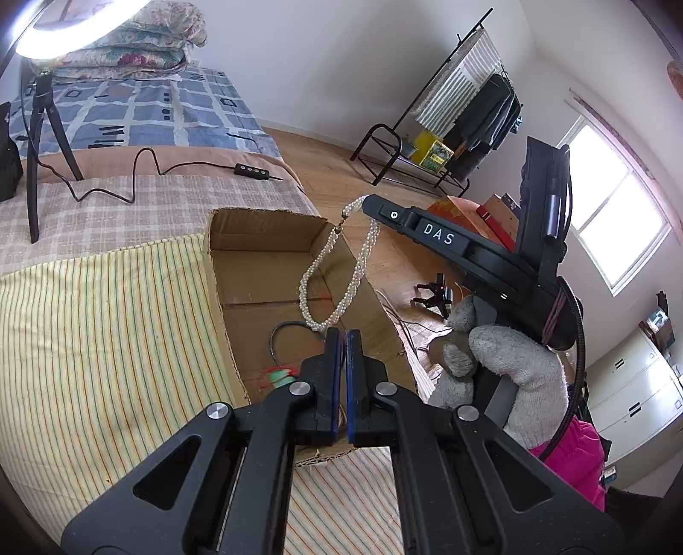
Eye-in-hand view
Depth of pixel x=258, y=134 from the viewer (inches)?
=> 25.0
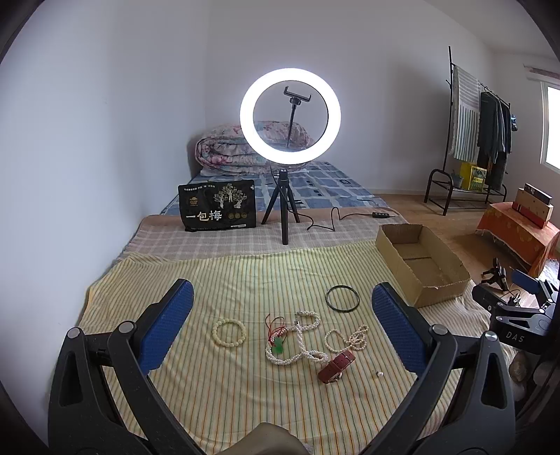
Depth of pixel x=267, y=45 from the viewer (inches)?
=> 52.5
